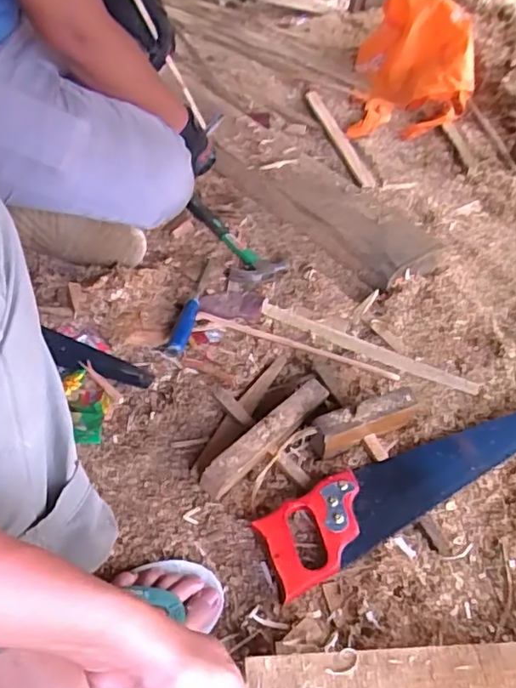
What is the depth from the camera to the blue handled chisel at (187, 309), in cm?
86.8
